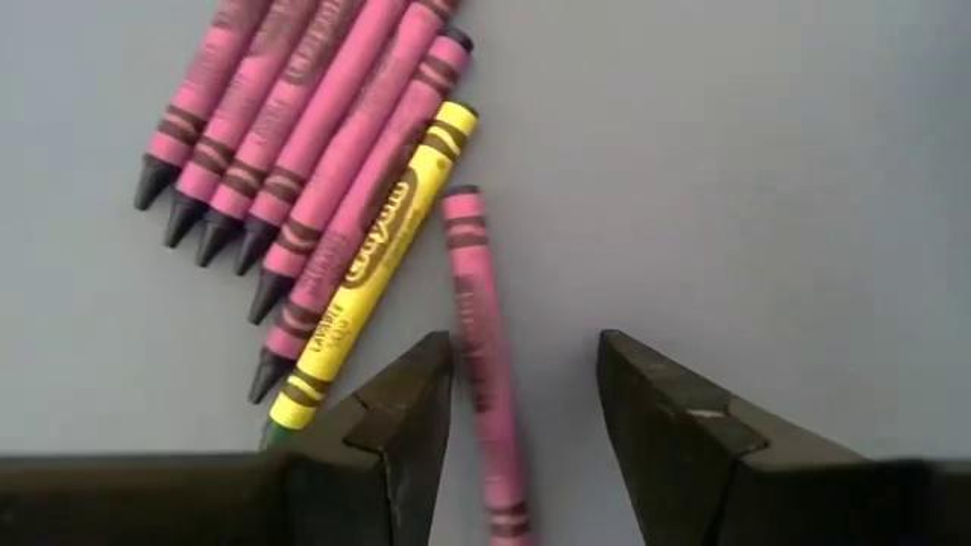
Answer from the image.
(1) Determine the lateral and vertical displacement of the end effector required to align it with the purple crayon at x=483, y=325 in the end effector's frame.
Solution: Left: 11 millimeters, up: 8 millimeters.
